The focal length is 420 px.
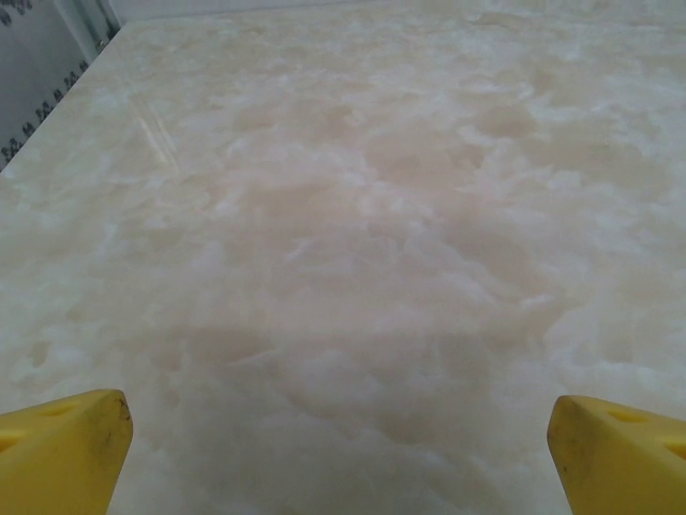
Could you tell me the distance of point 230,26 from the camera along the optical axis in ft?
1.34

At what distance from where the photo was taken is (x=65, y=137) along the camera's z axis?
31.9 cm

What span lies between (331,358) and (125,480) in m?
0.09

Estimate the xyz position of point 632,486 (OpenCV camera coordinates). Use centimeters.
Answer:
(5.0, 3.8, 7.0)

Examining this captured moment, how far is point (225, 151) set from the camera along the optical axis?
285 mm

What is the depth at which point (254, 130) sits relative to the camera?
0.974 feet

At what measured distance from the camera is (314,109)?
0.30 metres

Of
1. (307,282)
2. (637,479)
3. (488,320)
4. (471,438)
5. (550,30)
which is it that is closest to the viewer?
(637,479)

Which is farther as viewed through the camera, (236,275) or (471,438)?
(236,275)

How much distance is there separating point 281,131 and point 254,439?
0.20m

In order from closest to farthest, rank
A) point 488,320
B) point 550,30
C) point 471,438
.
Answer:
point 471,438, point 488,320, point 550,30

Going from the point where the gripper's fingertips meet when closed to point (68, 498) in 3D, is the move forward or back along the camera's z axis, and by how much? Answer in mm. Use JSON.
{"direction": "back", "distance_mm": 18}

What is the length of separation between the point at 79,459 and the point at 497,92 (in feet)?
1.01

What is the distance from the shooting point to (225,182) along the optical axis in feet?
0.87

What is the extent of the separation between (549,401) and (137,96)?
0.36 m

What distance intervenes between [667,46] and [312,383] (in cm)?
34.9

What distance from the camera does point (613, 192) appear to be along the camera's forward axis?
0.23 m

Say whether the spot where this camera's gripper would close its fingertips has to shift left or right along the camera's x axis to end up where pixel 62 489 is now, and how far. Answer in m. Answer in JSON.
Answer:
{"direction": "left", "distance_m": 0.049}

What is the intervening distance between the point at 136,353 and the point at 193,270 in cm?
5.0

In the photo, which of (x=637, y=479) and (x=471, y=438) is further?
(x=471, y=438)

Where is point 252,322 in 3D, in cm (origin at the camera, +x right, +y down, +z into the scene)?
(-4.0, 2.9, 20.1)

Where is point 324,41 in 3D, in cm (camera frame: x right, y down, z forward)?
(-1.0, -19.2, 36.7)

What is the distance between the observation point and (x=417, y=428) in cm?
16.4

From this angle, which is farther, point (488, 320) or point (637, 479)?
point (488, 320)

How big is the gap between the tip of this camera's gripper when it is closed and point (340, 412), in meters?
0.08

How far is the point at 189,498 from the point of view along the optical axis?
0.16 meters

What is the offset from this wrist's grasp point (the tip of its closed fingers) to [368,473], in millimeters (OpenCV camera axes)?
(11, 45, 62)
